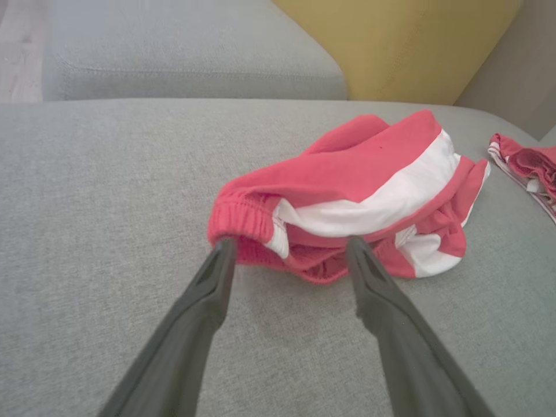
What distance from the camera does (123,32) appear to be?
46.1cm

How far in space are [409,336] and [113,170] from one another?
23.9cm

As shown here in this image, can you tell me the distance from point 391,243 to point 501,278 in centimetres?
13.8

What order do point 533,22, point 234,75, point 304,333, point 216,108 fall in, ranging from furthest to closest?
point 533,22 → point 234,75 → point 216,108 → point 304,333

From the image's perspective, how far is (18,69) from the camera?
945 millimetres

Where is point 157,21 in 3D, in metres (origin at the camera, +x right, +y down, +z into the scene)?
(-0.209, -0.324, 0.502)

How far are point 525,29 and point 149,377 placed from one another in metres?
0.917

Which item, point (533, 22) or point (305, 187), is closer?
point (305, 187)

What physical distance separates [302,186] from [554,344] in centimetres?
26.3

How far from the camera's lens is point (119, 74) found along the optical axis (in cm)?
42.9

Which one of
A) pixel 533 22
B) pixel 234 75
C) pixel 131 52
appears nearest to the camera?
pixel 131 52

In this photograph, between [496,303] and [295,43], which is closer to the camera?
[496,303]

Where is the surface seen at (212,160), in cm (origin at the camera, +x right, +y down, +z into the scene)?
(-5.8, -4.3, 26.0)

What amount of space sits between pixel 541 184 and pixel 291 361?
0.392 metres

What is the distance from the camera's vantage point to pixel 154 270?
7.09 inches

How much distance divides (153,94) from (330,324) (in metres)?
0.439

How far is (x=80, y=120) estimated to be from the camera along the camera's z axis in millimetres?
271

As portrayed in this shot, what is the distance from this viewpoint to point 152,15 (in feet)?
1.681

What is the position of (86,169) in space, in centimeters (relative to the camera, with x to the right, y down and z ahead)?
(-15.0, -3.0, 22.6)

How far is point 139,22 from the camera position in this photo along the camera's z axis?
0.488 meters

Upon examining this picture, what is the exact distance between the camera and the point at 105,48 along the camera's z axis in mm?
434

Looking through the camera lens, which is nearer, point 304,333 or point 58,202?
point 304,333

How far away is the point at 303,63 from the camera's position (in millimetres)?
577
